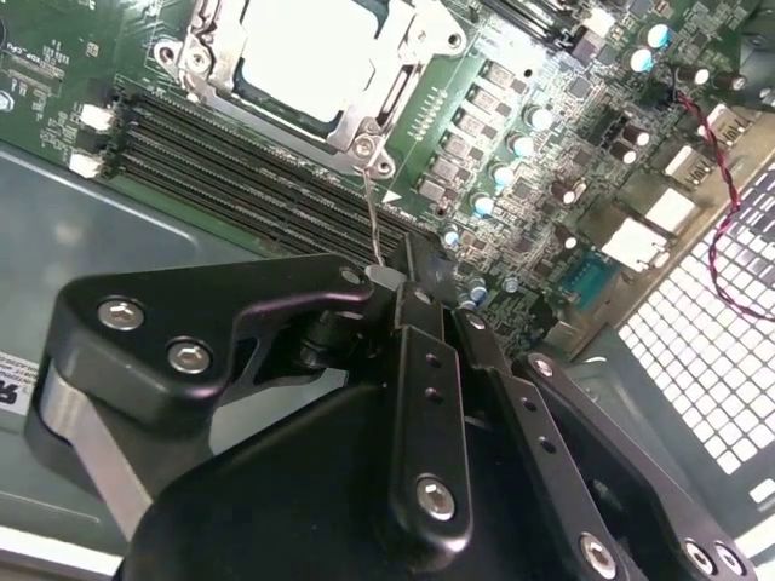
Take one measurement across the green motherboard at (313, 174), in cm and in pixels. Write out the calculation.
Actual size ≈ 25.3 cm
Opposite edges: (81, 174), (707, 174)
Size in the image = 707 - 81 = 626 px
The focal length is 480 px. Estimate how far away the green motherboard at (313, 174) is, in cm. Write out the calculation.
Distance from the camera = focal length × actual size / size in the image = 480 × 25.3 / 626 = 19.4 cm
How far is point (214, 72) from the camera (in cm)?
18.1
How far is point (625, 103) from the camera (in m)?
0.197
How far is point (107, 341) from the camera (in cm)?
6.6
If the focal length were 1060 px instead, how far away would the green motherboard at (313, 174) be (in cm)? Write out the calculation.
Distance from the camera = focal length × actual size / size in the image = 1060 × 25.3 / 626 = 42.8 cm
